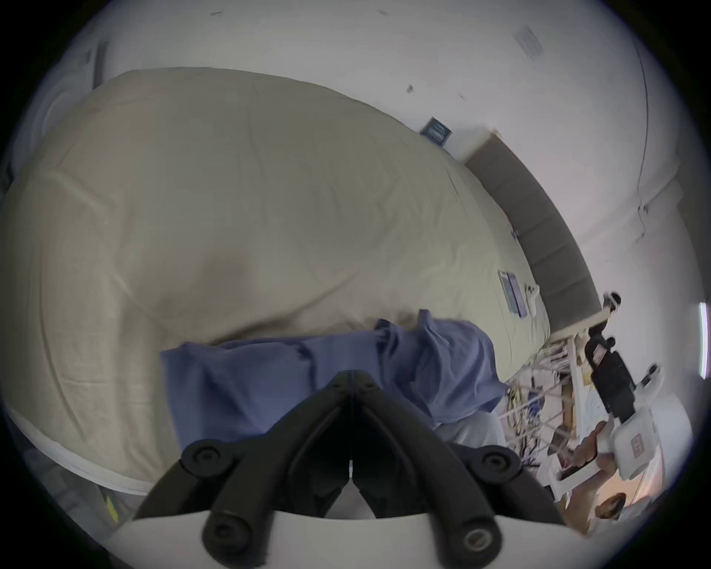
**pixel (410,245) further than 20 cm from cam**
yes

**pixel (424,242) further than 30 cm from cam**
yes

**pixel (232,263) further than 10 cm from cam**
yes

